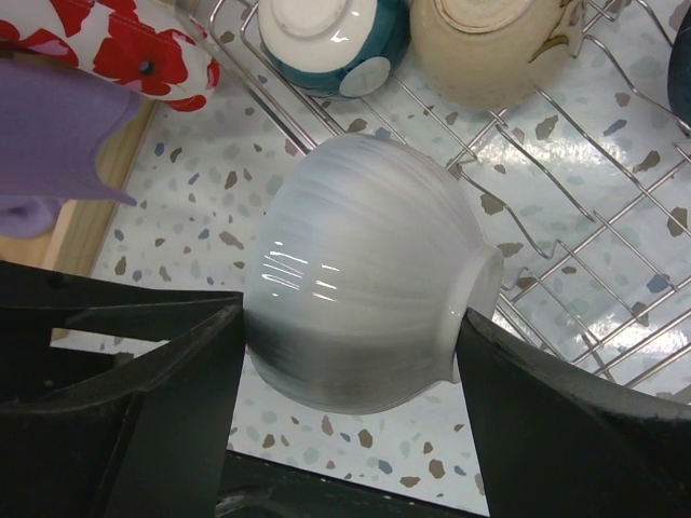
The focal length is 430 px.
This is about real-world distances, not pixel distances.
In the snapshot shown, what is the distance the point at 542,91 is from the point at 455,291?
8.97 inches

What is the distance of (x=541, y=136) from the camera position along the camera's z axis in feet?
1.057

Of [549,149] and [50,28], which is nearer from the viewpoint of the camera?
[50,28]

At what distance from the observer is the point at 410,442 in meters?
0.393

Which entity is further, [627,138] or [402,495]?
[402,495]

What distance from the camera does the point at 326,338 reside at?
128 millimetres

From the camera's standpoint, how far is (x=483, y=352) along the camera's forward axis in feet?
0.376

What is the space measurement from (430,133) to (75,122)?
0.869 feet

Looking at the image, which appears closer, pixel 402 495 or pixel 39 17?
pixel 39 17

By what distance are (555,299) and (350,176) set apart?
0.847 feet

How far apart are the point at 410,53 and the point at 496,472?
0.329m

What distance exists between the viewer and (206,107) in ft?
1.377

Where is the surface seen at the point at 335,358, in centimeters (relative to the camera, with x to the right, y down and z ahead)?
(-0.6, 2.9, 13.0)

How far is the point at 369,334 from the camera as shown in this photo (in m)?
0.128

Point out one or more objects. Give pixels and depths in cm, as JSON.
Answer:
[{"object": "cream bowl", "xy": [491, 44], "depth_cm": 24.6}, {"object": "teal-banded bowl", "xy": [336, 37], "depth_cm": 28.0}, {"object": "white bowl", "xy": [367, 271], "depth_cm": 12.9}]

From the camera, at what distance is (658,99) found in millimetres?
294

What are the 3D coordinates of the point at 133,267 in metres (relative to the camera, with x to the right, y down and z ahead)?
(-0.252, 0.002, 0.482)

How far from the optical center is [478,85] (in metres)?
0.272
